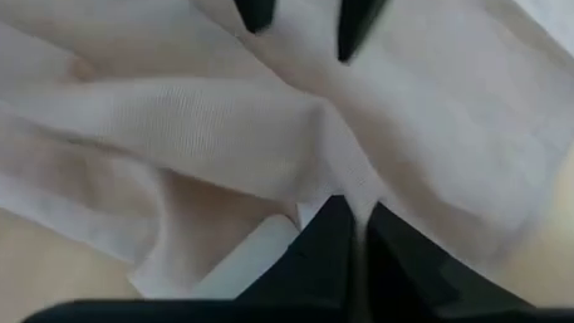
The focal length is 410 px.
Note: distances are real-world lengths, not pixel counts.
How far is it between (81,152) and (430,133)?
134mm

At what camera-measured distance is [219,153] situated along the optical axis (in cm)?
13.2

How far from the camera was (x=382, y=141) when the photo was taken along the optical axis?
165 mm

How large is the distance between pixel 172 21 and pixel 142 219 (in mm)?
75

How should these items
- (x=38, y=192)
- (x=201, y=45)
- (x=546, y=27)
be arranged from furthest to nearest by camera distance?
1. (x=546, y=27)
2. (x=201, y=45)
3. (x=38, y=192)

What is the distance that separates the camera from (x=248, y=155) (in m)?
0.13

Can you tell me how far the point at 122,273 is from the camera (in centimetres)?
14.1

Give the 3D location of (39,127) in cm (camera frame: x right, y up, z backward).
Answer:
(-8.1, 1.1, -13.8)

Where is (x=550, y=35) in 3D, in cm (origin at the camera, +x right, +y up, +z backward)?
(13.3, 6.3, -19.1)

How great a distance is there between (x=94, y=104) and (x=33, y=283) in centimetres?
6.0

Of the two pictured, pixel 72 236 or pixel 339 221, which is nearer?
pixel 339 221

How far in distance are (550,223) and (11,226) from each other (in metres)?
0.21

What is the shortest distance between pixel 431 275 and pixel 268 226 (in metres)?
0.09

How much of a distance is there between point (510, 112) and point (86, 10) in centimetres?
18.2

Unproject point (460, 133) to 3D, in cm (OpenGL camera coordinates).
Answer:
(7.6, 1.2, -17.3)

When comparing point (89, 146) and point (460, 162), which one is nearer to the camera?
point (89, 146)

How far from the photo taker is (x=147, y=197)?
0.463 feet

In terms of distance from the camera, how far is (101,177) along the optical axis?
14.1 centimetres

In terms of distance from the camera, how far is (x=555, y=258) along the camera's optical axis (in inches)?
6.74

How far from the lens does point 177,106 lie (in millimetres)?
130

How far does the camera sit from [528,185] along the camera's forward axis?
0.573 feet

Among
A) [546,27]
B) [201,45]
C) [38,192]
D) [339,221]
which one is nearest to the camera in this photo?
[339,221]
